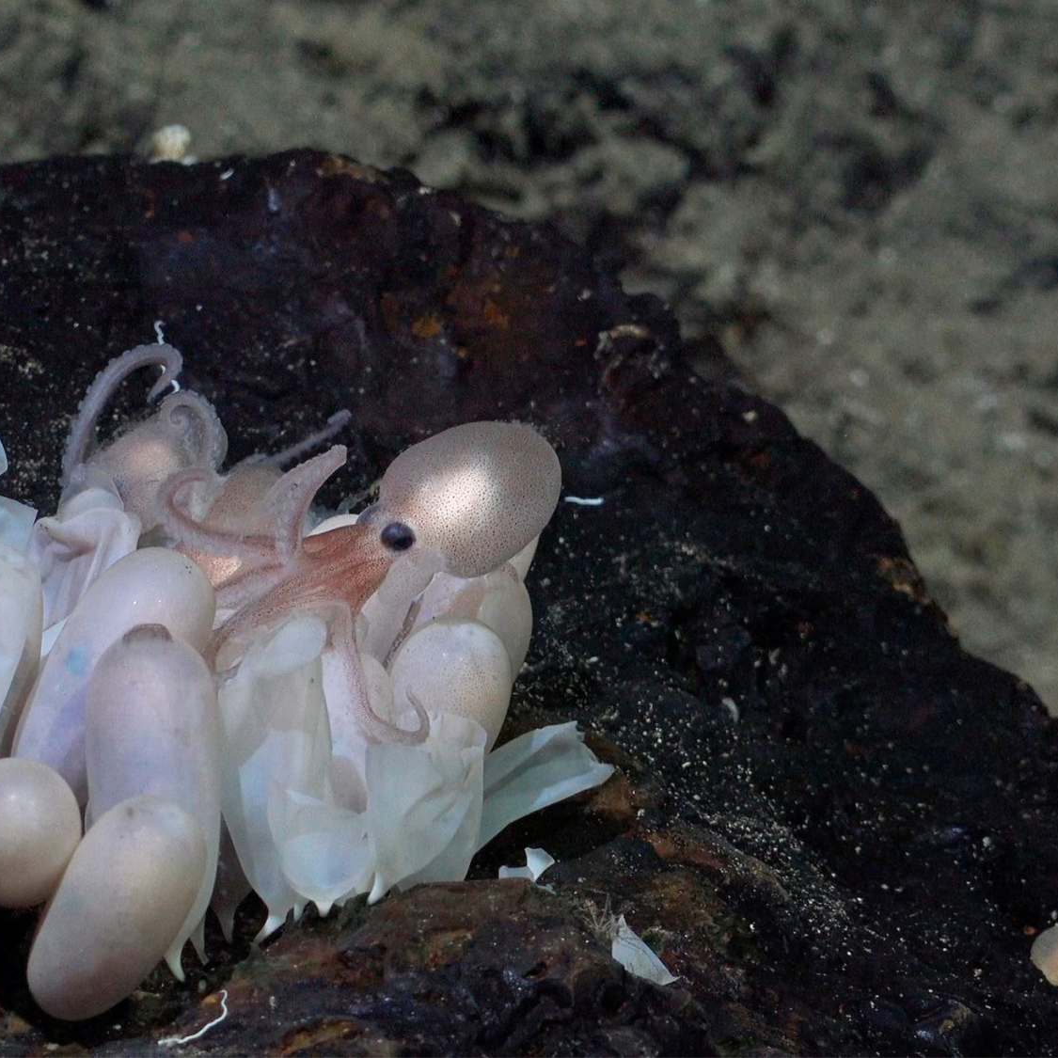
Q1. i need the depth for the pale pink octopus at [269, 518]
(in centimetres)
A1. 27 cm.

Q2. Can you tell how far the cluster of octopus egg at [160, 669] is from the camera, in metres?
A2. 0.24 m.

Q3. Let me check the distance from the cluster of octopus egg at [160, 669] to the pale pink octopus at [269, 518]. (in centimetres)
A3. 4 cm.

